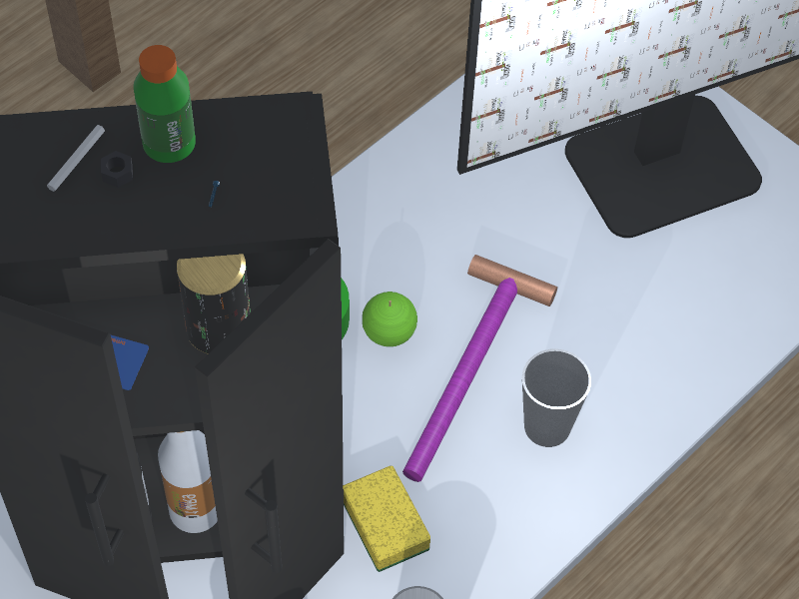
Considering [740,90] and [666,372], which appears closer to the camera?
[666,372]

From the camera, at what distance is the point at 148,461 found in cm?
208.9

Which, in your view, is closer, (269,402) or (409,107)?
(269,402)

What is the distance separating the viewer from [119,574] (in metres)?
1.887

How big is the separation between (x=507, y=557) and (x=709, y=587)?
1070mm

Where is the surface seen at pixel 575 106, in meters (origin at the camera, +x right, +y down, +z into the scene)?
(0.209, -0.229, 2.137)

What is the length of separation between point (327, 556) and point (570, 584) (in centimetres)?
110.6

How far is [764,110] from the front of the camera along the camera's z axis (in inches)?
140.59

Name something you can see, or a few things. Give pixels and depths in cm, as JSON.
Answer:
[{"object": "monitor", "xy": [614, 76], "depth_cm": 212.0}, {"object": "cup", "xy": [553, 388], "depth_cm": 212.3}]

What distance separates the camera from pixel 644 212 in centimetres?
229.9

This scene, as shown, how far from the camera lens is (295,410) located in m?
1.653

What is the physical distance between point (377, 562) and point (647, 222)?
58.6 cm

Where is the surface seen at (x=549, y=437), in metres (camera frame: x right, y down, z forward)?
(0.175, 0.161, 2.101)

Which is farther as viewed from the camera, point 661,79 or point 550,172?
point 550,172

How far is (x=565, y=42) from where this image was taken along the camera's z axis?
6.635 feet

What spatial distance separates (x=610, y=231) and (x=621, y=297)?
0.098 meters

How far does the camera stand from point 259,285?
1855 millimetres

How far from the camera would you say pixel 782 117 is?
3563 millimetres
